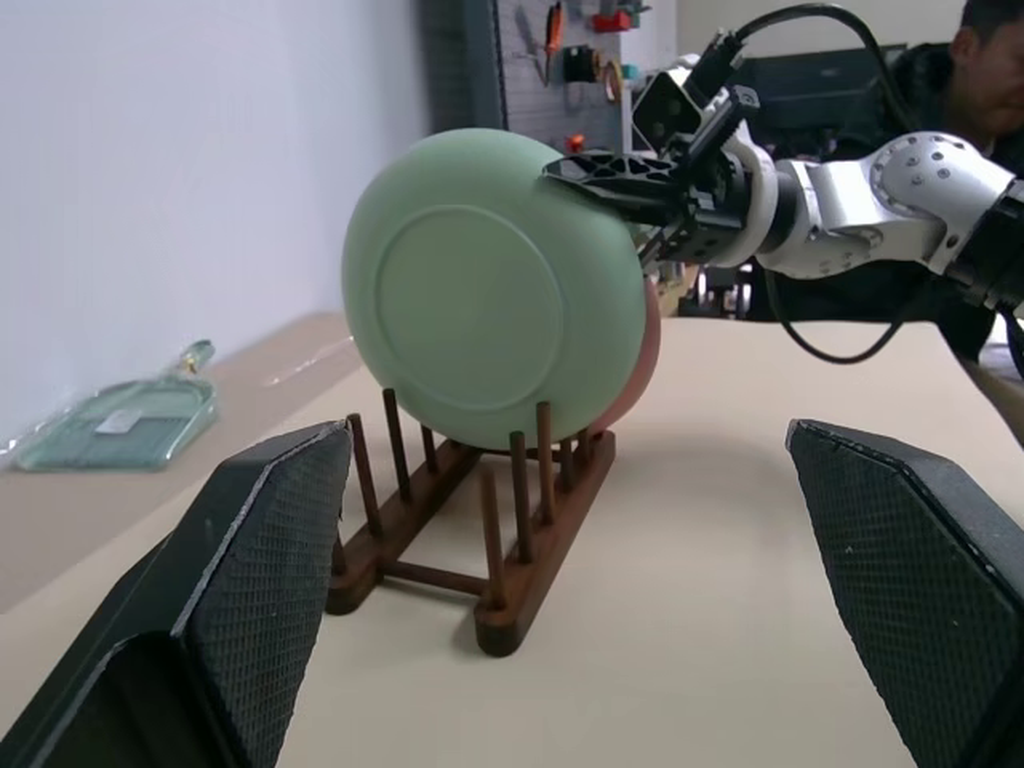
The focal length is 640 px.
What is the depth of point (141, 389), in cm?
60.4
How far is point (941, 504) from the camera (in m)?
0.07
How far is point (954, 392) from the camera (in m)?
0.52
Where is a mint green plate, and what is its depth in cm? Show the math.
Position in the image: (492, 287)
Edge pixels: (379, 175), (603, 410)
Size in the image = sqrt((603 - 379)^2 + (410 - 175)^2) = 325 px
Physical size: about 17.6 cm
Distance = focal length * physical size / size in the image = 640 * 17.6 / 325 = 34.7 cm
